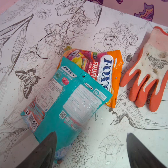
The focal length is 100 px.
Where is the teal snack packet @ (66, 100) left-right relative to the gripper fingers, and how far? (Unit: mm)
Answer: 48 mm left
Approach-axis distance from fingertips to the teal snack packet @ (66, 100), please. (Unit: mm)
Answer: about 97 mm
